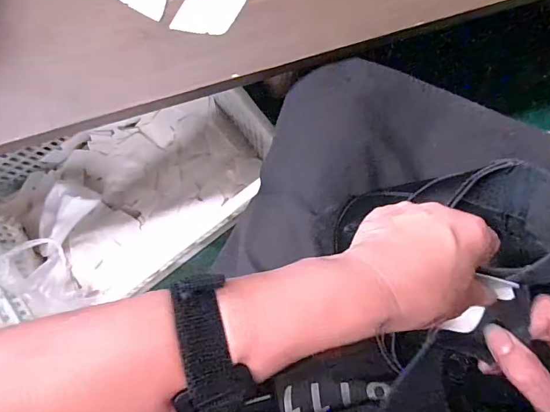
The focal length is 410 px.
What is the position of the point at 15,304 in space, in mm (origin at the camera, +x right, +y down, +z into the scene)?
(-418, 159, 653)

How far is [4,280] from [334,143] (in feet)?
1.908

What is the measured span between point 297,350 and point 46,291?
60.7 cm

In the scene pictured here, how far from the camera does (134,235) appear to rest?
77.0cm

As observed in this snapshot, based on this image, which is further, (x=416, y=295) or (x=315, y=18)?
(x=315, y=18)

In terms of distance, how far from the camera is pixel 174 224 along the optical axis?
773 millimetres

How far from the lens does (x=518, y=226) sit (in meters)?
0.363

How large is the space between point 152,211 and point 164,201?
0.031 meters

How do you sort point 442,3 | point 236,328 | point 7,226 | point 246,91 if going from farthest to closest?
point 7,226
point 246,91
point 442,3
point 236,328

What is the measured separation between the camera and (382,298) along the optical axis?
211 millimetres

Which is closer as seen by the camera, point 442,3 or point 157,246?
point 442,3

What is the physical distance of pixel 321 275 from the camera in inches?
8.30

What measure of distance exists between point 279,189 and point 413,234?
18.3 cm

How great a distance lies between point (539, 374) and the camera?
9.73 inches

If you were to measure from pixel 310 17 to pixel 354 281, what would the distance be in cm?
28.4

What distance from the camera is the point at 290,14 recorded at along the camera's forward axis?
1.271ft

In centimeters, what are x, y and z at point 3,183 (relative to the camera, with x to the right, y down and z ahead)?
(-49.6, -4.2, 72.5)

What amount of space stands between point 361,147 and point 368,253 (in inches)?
7.61

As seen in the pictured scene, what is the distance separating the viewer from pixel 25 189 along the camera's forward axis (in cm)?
76.5

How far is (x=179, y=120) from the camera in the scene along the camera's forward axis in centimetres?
79.9

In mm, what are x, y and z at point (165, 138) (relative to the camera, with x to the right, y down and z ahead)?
(-217, -134, 793)

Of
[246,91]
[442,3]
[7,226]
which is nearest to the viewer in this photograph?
[442,3]

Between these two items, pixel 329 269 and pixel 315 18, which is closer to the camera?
pixel 329 269
